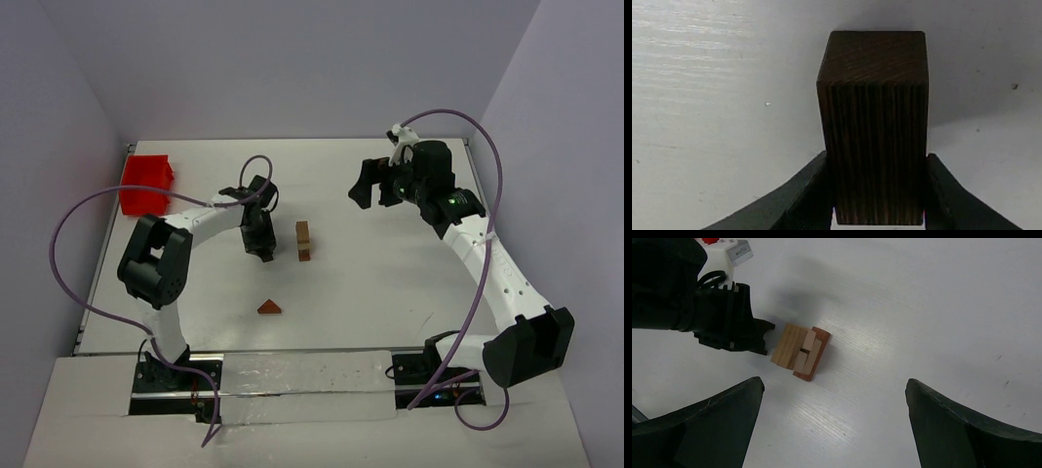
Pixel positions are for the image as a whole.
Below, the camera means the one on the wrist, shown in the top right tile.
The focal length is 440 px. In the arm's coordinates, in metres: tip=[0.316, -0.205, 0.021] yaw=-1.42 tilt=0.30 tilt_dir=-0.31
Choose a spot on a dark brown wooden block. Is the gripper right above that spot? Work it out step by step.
Dark brown wooden block: pixel (872, 104)
Where the gripper would land: (878, 158)
Gap right in the image ≈ -0.003 m
Gap up in the image ≈ 0.034 m
Image right, in the arm's axes = (cos(yaw), sin(yaw)) = (cos(-1.42), sin(-1.42)) = (0.150, -0.989)
Image up, in the arm's axes = (-sin(yaw), cos(yaw)) = (0.989, 0.150)
Move = gap right × image right + gap up × image up = -0.003 × (0.150, -0.989) + 0.034 × (0.989, 0.150) = (0.033, 0.008) m
New position = tip + move = (0.316, -0.205) + (0.033, 0.008) = (0.349, -0.197) m
Length of the move = √(0.033² + 0.008²) = 0.034 m
Lined up (within 0.02 m)? 0.034 ≥ 0.02, so no
